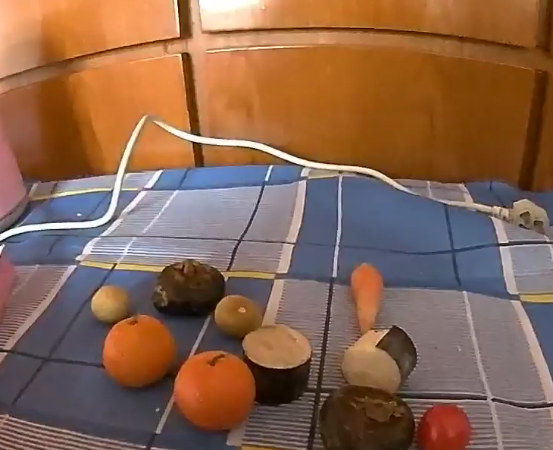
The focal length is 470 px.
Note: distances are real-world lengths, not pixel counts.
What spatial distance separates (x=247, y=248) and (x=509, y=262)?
20.6 centimetres

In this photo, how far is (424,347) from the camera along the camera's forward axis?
0.864 feet

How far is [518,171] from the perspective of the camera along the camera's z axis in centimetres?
50.1

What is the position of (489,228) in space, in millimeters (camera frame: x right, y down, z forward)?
(169, -5, 348)

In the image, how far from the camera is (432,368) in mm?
246

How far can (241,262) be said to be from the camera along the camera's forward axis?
35.7 centimetres

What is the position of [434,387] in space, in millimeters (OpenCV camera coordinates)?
(87, 85, 232)

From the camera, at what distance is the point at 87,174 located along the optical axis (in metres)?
0.594

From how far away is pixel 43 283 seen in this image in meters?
0.345

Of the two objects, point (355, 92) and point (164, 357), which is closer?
point (164, 357)

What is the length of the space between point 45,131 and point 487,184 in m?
0.560

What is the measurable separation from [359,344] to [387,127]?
0.340 metres

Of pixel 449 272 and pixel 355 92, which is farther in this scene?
pixel 355 92

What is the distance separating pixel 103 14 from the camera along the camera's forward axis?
50.2cm

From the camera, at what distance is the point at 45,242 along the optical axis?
406mm

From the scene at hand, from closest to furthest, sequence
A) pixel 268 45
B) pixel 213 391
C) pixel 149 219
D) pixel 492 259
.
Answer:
pixel 213 391 → pixel 492 259 → pixel 149 219 → pixel 268 45

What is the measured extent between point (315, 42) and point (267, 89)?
0.251ft
